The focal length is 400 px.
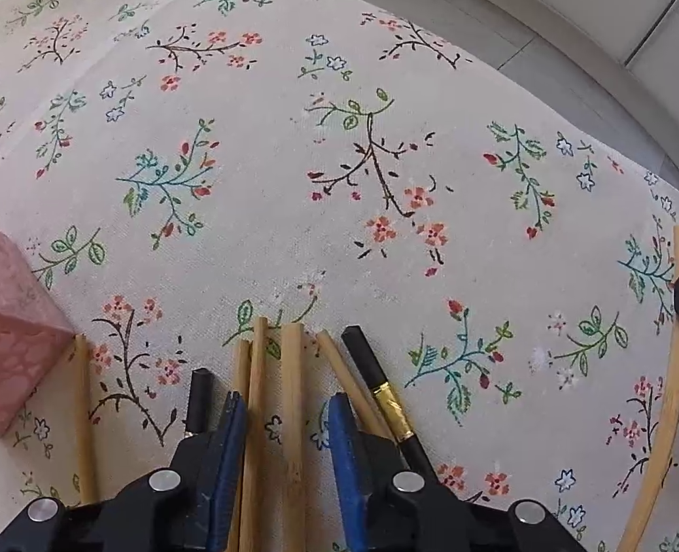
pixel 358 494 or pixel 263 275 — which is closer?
pixel 358 494

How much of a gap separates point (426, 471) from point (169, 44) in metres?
0.22

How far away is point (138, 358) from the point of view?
0.421 feet

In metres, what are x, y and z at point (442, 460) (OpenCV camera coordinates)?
(0.037, 0.062, 0.125)

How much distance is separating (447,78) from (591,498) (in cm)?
19.1

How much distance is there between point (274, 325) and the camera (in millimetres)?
134

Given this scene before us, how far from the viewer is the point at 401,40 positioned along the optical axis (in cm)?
17.3

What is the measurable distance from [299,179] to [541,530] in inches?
5.31

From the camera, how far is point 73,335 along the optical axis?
0.418 ft

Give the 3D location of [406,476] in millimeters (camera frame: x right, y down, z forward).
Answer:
(15, 40, 75)

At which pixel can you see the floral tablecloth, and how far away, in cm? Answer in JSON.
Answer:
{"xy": [290, 141], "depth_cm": 15.4}

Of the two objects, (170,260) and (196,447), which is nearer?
(196,447)

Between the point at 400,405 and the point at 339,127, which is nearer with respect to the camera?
the point at 400,405

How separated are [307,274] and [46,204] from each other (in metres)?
0.12

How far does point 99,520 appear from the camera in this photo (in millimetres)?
58

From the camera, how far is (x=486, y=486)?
12.3cm

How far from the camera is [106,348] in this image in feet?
0.42

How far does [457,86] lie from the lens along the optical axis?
167 millimetres
